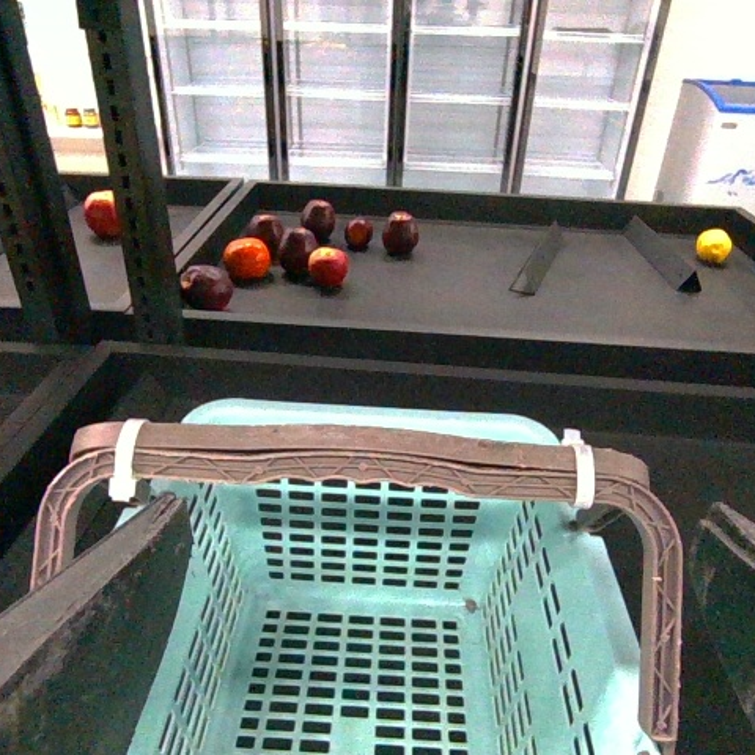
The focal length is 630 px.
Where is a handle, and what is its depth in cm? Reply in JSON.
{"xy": [172, 452], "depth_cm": 27.7}
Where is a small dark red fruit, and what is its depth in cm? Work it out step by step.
Position in the image: (400, 235)
Edges: (401, 211), (401, 255)
Size in the image = 255 - 211 = 44 px
Actual size ≈ 9.0 cm
Depth = focal length · actual size / size in the image = 630 · 9.0 / 44 = 128.9 cm
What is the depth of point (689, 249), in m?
1.43
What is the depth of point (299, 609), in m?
0.56
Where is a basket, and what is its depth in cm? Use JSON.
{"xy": [365, 614], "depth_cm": 55.8}
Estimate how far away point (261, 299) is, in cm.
112.8
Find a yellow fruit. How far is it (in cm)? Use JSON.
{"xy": [714, 244], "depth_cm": 133.5}
